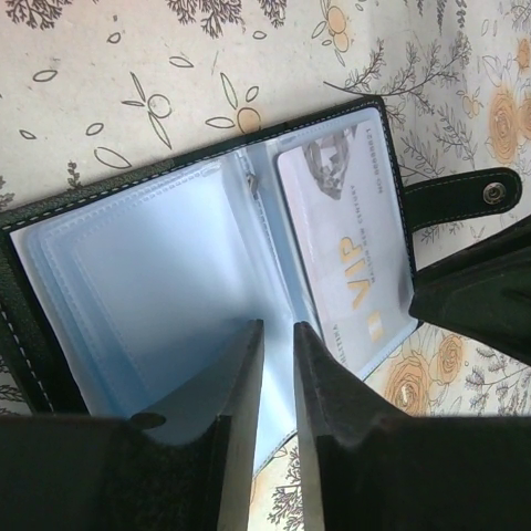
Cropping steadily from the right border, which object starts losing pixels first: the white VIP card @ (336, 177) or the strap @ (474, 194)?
the strap

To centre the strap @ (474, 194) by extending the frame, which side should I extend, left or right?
right

